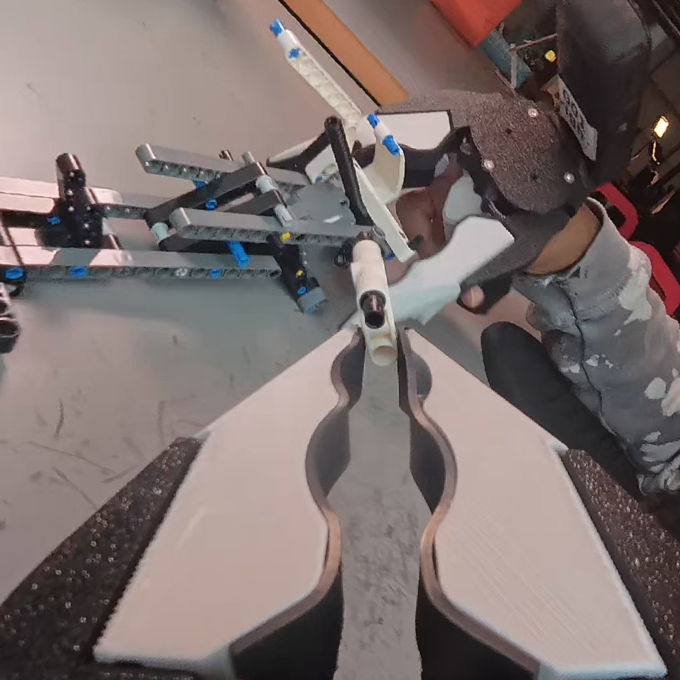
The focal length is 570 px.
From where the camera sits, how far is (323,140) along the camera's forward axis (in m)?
0.306

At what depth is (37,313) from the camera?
19.9 centimetres

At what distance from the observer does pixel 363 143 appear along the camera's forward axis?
0.308m

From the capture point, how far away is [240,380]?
241 millimetres

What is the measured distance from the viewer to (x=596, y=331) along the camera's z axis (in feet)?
1.288

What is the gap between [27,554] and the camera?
14.8cm

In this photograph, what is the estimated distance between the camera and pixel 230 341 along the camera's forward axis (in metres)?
0.254
